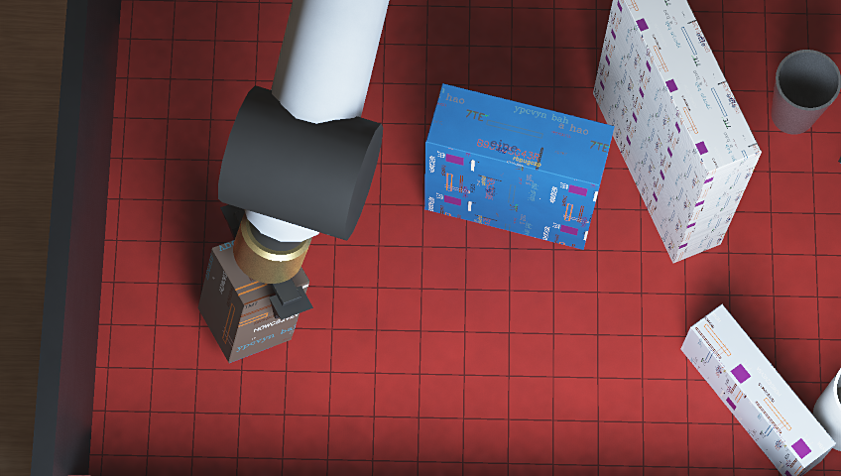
> how far away is the box at (756, 394) from the camera in this shot
(in centimetres)
Roughly 210 centimeters from the viewpoint.
> Estimate the distance that separates pixel (707, 334) and the box at (756, 394). (in centimetres)
Best guess: 7 centimeters.
> Camera distance of pixel (370, 437)? (in centimetres)
Its depth is about 218 centimeters.
> In three-dimensional space, how far apart are pixel (796, 119) and the cup at (803, 90)? (in centimetres)
It comes to 7 centimeters.
> Range to the cup at (803, 90)? (in centimetres)
The camera is 228 centimeters from the cup at (803, 90).
> Give the depth of pixel (796, 119) relative to the camera. (in centimetres)
Depth: 222 centimeters.
